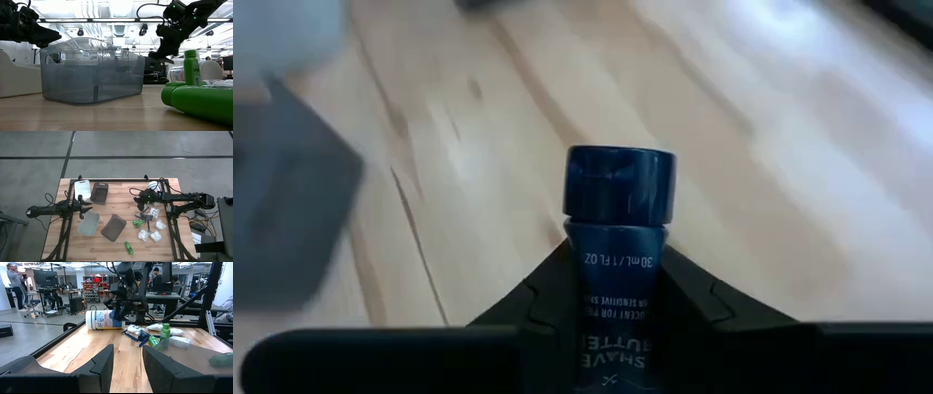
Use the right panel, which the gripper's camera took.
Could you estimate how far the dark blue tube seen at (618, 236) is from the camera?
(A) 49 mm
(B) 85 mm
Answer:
(B)
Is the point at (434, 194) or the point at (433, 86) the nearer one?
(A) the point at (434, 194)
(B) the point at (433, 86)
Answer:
(A)
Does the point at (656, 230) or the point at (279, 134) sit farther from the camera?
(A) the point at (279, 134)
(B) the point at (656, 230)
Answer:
(A)
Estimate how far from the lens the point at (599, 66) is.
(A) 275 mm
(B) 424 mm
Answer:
(A)
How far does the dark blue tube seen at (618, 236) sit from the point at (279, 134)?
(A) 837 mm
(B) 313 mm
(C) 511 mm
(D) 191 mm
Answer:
(B)
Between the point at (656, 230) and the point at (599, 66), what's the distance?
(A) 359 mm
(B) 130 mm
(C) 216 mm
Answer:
(C)
